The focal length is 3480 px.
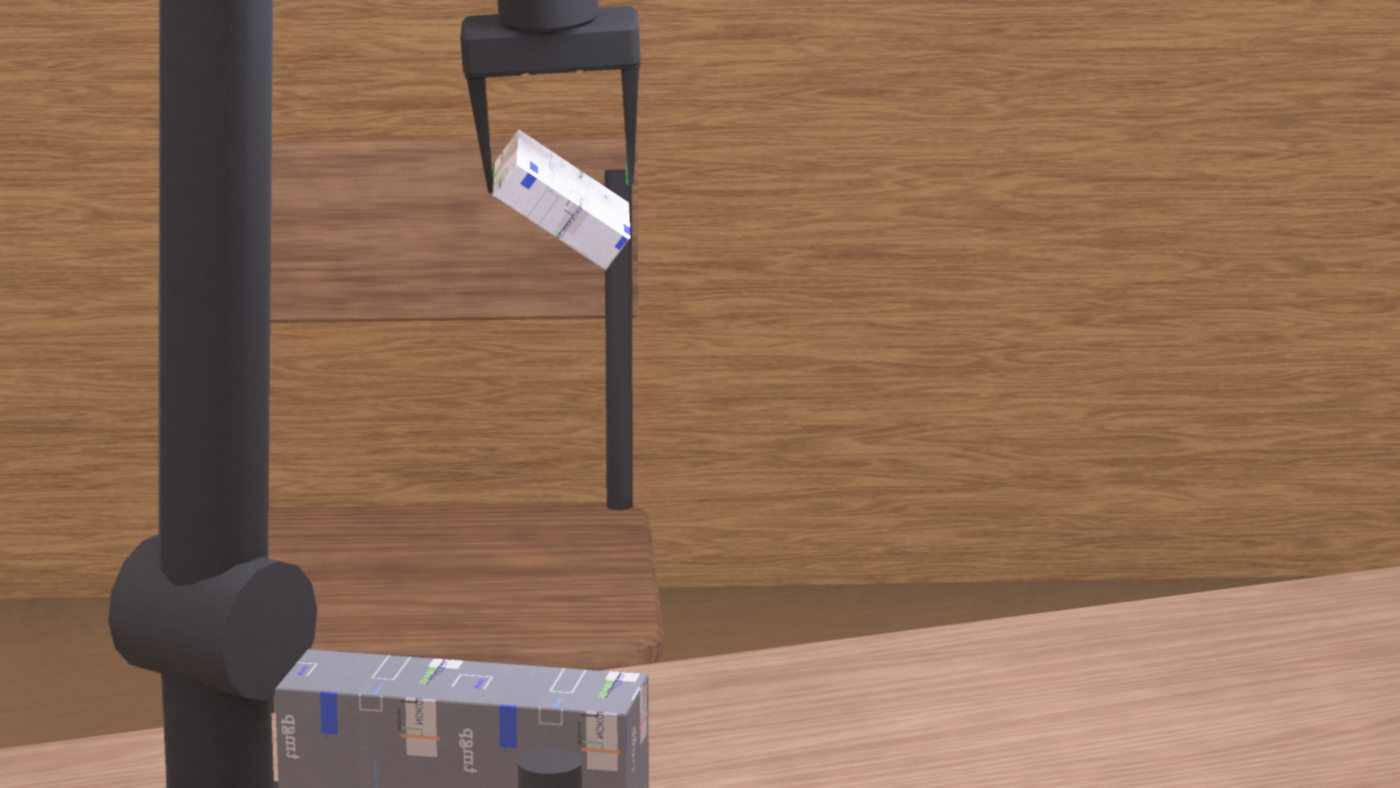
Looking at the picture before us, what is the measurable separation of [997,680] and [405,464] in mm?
2384

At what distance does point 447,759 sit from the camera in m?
1.86

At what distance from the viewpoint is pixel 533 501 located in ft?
15.34

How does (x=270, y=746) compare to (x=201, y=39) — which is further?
(x=270, y=746)

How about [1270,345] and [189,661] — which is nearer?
[189,661]

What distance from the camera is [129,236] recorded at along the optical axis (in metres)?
4.54

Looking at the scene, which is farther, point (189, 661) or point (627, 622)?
point (627, 622)

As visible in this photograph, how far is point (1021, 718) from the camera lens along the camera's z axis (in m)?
2.28

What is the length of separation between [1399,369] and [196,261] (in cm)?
301.4

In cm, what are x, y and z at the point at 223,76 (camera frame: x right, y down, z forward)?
(-26.1, -17.4, 190.8)

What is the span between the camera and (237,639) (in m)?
1.97

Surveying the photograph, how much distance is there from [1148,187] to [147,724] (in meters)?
1.48

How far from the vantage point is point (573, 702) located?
6.070ft

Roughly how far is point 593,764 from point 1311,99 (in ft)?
9.57

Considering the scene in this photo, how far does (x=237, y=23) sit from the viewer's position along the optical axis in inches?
75.00

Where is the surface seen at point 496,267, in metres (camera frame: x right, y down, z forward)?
(-0.207, -0.129, 3.542)

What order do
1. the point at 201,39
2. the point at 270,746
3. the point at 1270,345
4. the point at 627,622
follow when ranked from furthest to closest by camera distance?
1. the point at 1270,345
2. the point at 627,622
3. the point at 270,746
4. the point at 201,39

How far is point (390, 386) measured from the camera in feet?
15.14

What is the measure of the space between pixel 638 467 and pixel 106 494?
27.97 inches

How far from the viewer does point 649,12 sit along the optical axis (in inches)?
176.69

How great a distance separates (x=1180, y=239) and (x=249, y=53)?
9.334ft

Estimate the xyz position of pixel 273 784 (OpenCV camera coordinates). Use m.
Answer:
(-0.251, 0.230, 2.047)

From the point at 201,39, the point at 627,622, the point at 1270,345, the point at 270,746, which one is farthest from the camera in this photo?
the point at 1270,345
